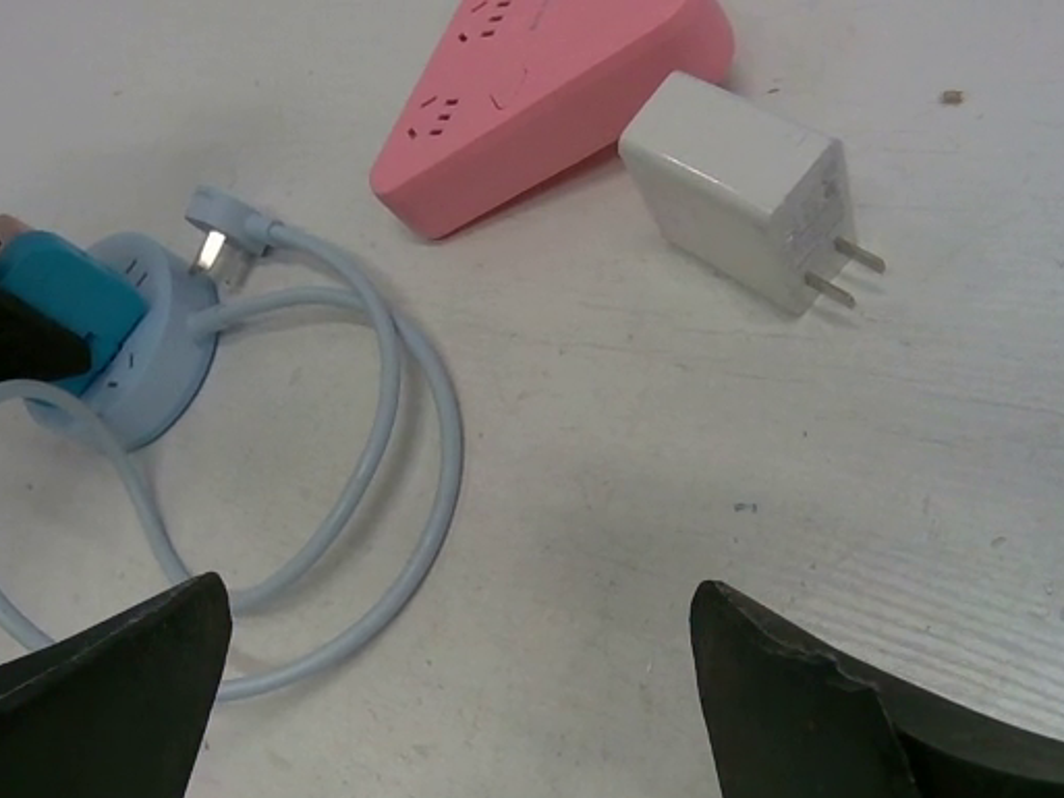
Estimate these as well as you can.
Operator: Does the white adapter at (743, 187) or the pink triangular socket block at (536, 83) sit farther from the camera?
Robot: I'd go with the pink triangular socket block.
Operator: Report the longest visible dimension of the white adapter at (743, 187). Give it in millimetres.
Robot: It's 82 millimetres long.
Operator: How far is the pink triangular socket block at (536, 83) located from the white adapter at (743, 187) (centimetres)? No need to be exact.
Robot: Just about 10 centimetres.
